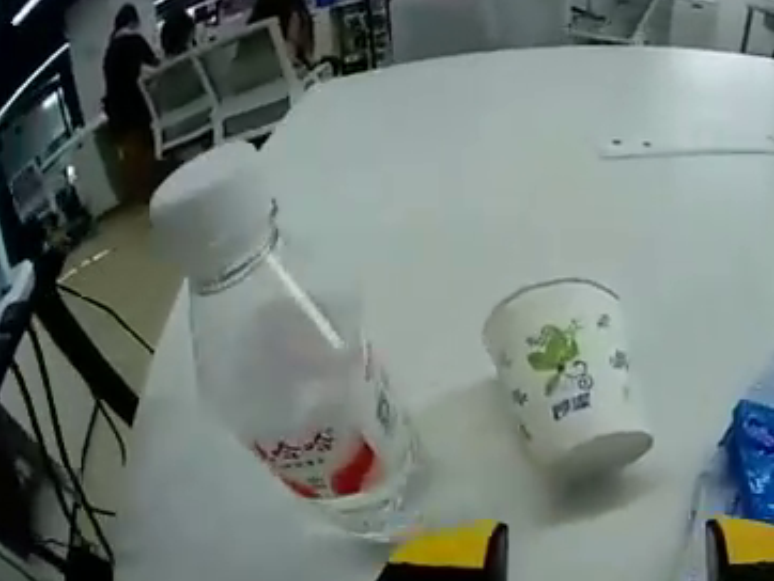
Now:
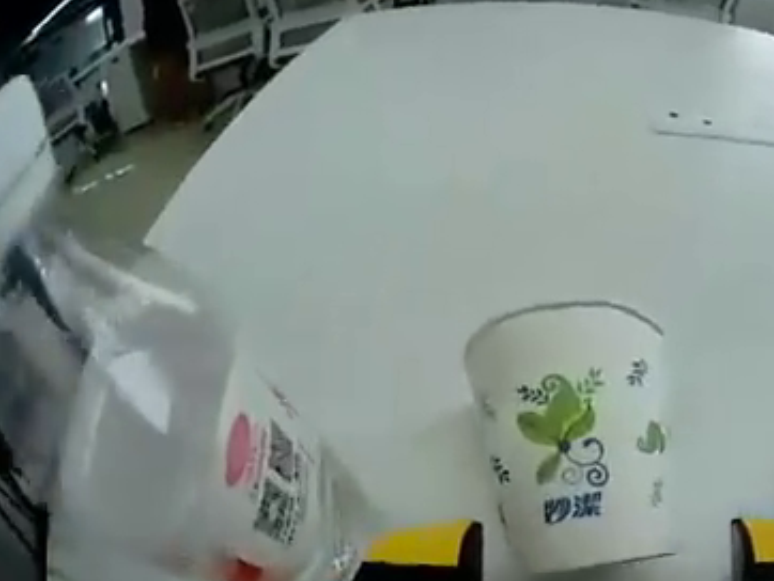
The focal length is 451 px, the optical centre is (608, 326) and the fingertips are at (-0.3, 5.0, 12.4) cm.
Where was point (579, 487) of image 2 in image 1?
[574, 391]
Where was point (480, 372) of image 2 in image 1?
[496, 339]
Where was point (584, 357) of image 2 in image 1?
[567, 313]
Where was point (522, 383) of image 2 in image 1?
[527, 336]
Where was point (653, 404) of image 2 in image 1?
[618, 340]
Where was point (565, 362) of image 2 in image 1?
[554, 317]
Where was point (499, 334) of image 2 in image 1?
[506, 311]
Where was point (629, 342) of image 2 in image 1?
[596, 303]
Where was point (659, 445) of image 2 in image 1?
[625, 364]
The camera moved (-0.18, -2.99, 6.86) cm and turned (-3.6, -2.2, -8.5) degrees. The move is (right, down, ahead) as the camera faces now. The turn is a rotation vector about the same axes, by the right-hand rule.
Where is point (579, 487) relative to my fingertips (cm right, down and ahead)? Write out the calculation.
Match in image 1: (574, 391)
Lens distortion: small
Without the rotation = (574, 391) rotated by (3.6, 2.2, 8.5) degrees = (584, 358)
Disparity in y = 358 - 487 = -129 px
Pixels from centre = 358 - 326 = 32 px
Depth = (focal length * move down - pixels from centre * move ahead) / disparity = (451 * (-2.99) - 32 * 6.86) / (-129) = (-1348.49 - 219.52) / (-129) = -1568.01 / (-129) = 12.2 cm
Right of the camera: about -0.8 cm
Down from the camera: about 4.6 cm
Offset = (right, down, depth) - fingertips = (-0.8, 4.6, 12.2) - (-0.3, 5.0, 12.4) = (-0.5, -0.4, -0.2) cm
Between the fingers? yes
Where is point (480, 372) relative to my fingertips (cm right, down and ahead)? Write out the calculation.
Match in image 1: (496, 339)
Lens distortion: small
Without the rotation = (496, 339) rotated by (3.6, 2.2, 8.5) degrees = (515, 295)
Disparity in y = 295 - 372 = -77 px
Pixels from centre = 295 - 326 = -31 px
Depth = (focal length * move down - pixels from centre * move ahead) / disparity = (451 * (-2.99) - (-31) * 6.86) / (-77) = (-1348.49 - (-212.66)) / (-77) = -1135.83 / (-77) = 14.8 cm
Right of the camera = (x - centre x) * depth / focal length = (480 - 608) * 14.8 / 451 = -4.2 cm
Down from the camera = (y - centre y) * depth / focal length = (372 - 326) * 14.8 / 451 = 1.5 cm
Offset = (right, down, depth) - fingertips = (-4.2, 1.5, 14.8) - (-0.3, 5.0, 12.4) = (-3.9, -3.5, 2.4) cm
Between the fingers? no
